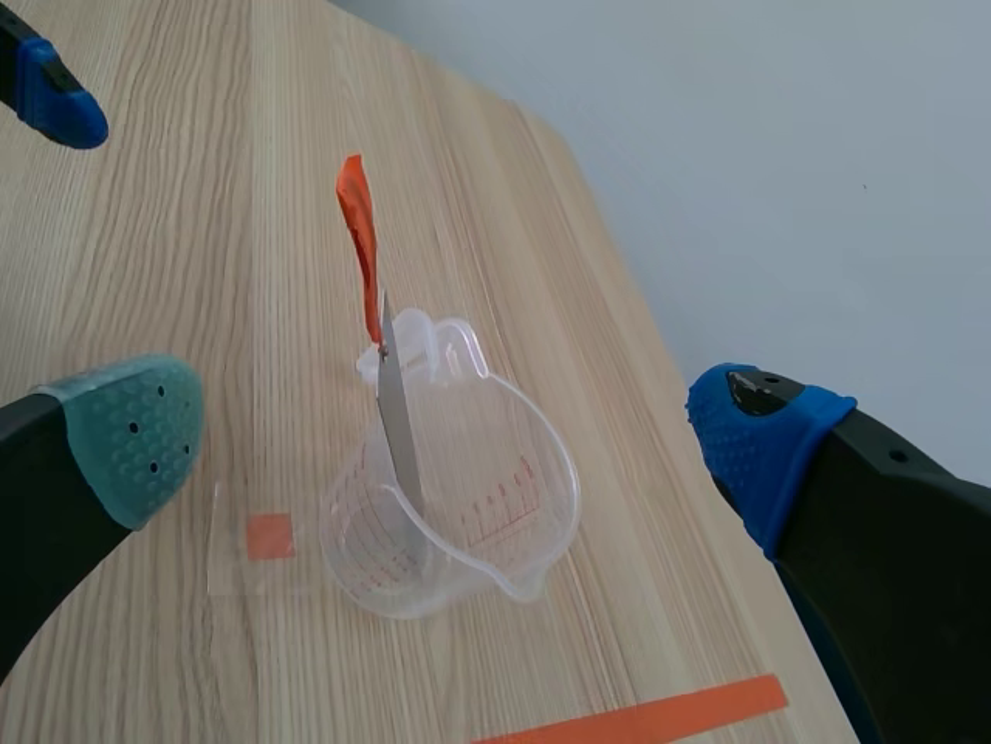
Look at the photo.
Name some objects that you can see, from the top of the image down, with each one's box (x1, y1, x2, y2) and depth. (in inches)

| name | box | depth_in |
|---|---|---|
| clear plastic measuring cup | [319, 308, 579, 618] | 11.0 |
| orange square sticker | [246, 513, 294, 561] | 10.3 |

